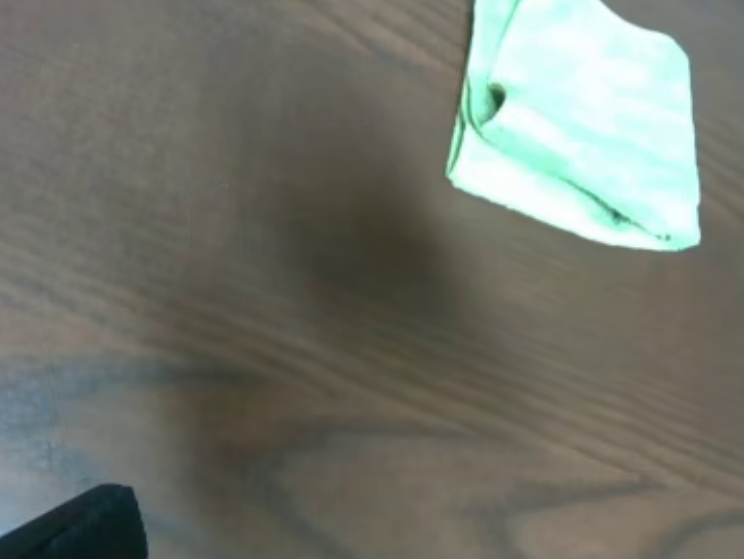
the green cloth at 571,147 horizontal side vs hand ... Right.
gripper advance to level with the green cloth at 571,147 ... 272 millimetres.
